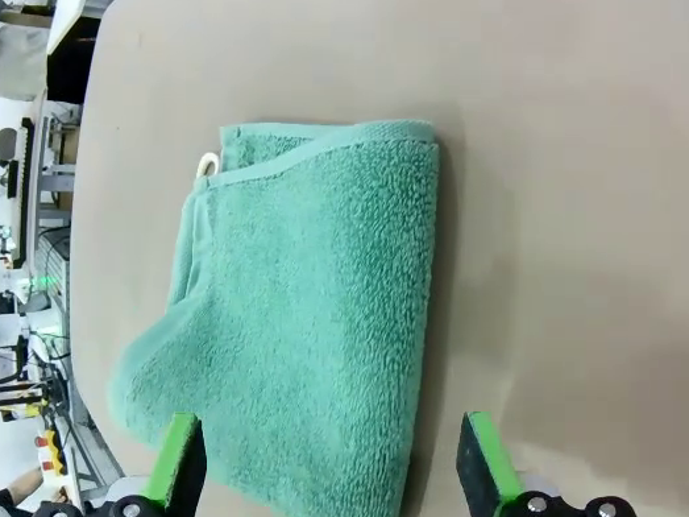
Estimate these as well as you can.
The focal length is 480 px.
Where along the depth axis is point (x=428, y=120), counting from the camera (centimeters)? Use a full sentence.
Point (x=428, y=120) is at a depth of 17.7 cm.
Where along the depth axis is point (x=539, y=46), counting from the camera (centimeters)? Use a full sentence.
Point (x=539, y=46) is at a depth of 14.2 cm.
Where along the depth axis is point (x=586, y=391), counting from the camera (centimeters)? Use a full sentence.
Point (x=586, y=391) is at a depth of 13.1 cm.
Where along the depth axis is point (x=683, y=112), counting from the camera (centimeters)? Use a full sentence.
Point (x=683, y=112) is at a depth of 10.9 cm.
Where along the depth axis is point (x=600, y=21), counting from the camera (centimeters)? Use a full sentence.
Point (x=600, y=21) is at a depth of 12.5 cm.
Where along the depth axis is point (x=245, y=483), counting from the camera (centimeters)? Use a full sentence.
Point (x=245, y=483) is at a depth of 21.1 cm.
